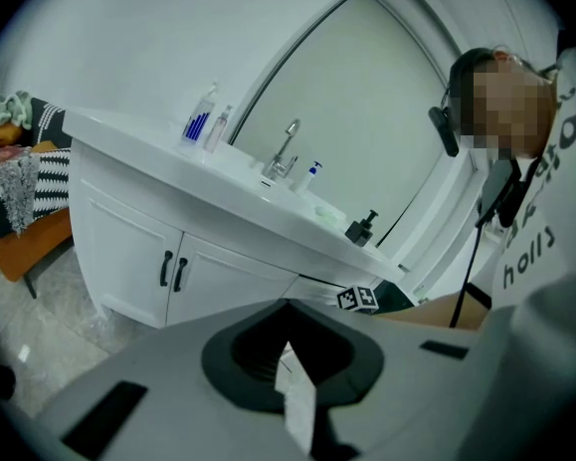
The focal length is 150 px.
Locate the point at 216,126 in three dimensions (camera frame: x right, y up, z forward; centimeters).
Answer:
(-26.9, 38.8, 46.3)

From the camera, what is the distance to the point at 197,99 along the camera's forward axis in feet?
1.458

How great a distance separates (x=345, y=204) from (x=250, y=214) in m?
1.004

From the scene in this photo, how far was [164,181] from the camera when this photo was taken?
0.179 m

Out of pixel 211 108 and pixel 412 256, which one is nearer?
pixel 211 108

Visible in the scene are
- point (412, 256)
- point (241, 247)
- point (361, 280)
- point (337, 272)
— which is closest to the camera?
point (241, 247)

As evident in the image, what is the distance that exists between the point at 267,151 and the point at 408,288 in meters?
2.433

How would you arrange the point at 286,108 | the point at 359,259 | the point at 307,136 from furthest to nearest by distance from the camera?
the point at 307,136, the point at 286,108, the point at 359,259

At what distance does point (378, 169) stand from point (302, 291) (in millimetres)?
1069

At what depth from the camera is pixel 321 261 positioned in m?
0.368

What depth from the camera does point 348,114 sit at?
753 millimetres

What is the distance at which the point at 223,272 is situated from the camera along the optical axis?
0.327m

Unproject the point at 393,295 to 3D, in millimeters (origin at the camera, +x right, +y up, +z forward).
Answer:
(666, -414, 796)

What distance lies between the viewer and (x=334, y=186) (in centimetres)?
99.3

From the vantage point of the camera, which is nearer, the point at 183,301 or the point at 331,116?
the point at 183,301

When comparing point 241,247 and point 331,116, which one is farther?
point 331,116

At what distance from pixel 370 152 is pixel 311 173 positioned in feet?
2.094

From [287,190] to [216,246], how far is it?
42.9 cm

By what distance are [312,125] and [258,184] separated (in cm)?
54.8

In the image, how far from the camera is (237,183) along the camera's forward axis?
21.0 cm

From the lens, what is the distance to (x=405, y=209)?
1.257 m

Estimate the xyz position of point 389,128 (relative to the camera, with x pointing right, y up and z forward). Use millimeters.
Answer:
(737, 734, 836)

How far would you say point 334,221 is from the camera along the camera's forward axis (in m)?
0.703
